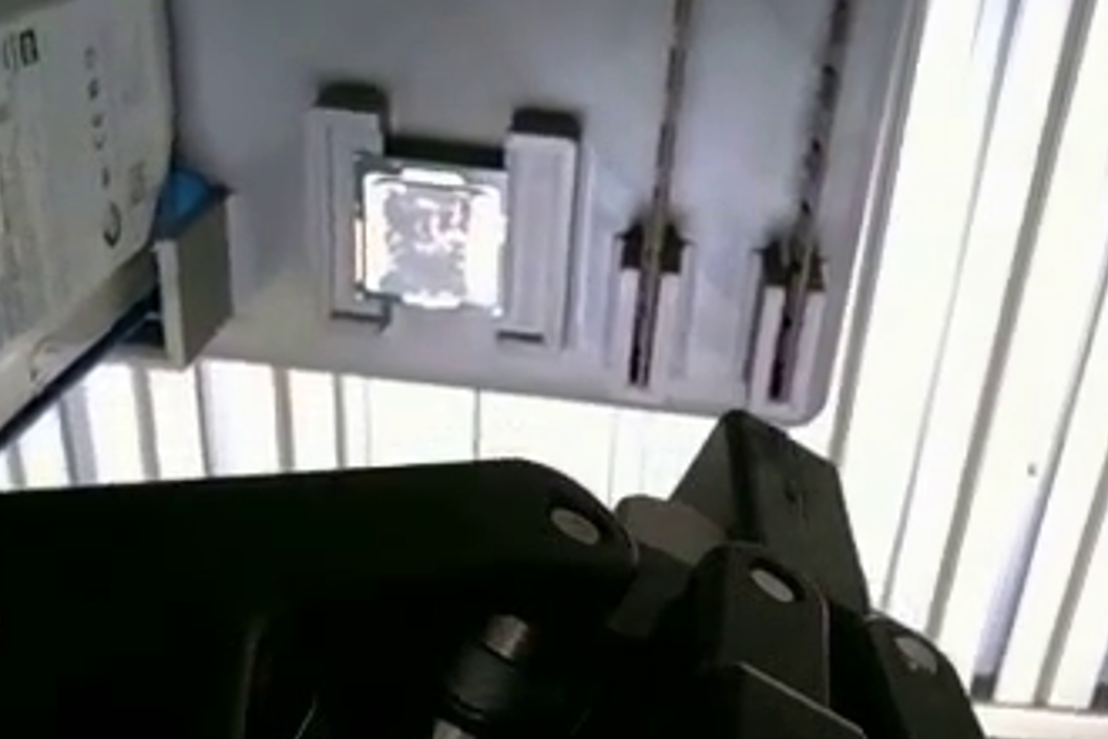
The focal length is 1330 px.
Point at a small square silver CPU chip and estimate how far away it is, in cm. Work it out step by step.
Location: (428, 220)
Opposite edges: (357, 231), (505, 239)
Apparent size = √((505 - 357)² + (239 - 231)²) = 148 px
Actual size ≈ 3.7 cm
Depth = focal length × actual size / apparent size = 1330 × 3.7 / 148 = 33.2 cm
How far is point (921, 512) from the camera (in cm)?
38.8
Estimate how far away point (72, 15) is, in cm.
26.1
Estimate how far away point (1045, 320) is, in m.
0.36
